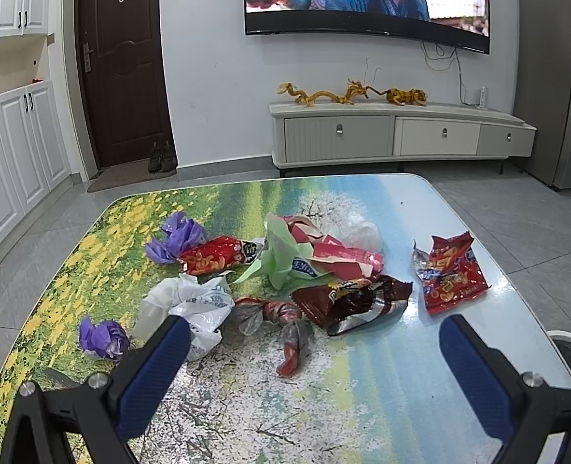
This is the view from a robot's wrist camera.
The spot at <439, 254> — depth?
a) 162 millimetres b) 261 millimetres
Answer:
b
Find the distance between the spot at <416, 400> and the camera.
a) 175 millimetres b) 370 millimetres
Answer:
a
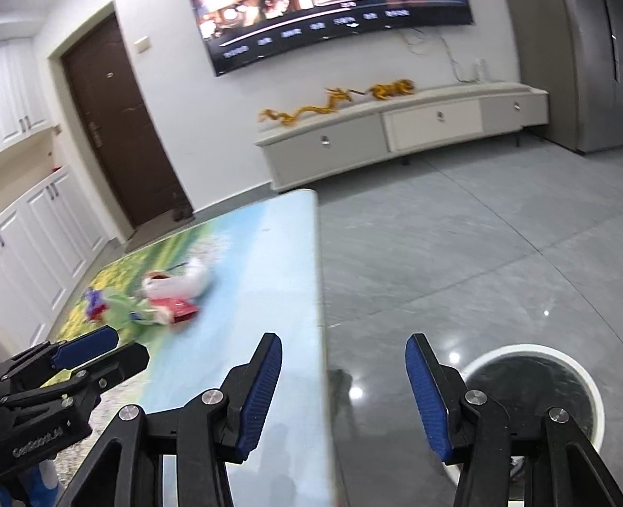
The spot at <285, 74> — depth?
a) 1419 millimetres b) 2142 millimetres
Answer:
a
Find the distance between the spot at <336, 210> and the camera.
a) 3062 millimetres b) 1406 millimetres
Answer:
b
